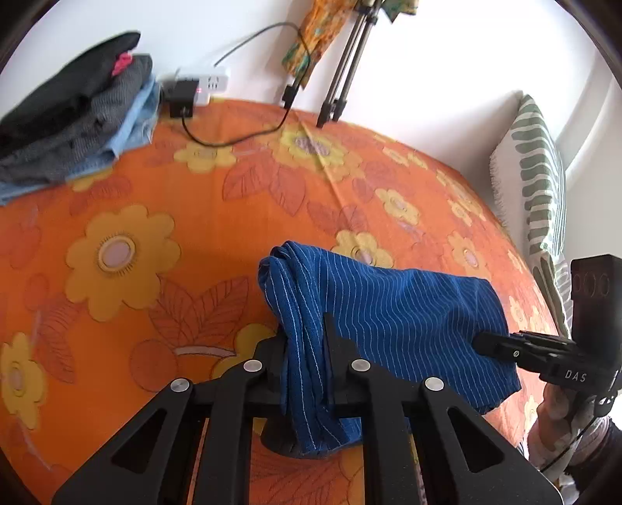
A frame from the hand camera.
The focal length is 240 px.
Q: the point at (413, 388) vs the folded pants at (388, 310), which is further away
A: The folded pants at (388, 310)
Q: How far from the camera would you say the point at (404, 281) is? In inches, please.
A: 6.7 in
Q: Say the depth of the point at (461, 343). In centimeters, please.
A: 14.9 cm
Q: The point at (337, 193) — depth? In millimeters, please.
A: 267 mm
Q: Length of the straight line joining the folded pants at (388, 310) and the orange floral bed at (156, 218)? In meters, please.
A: 0.196 m
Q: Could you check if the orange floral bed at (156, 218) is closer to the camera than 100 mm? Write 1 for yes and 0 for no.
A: 0
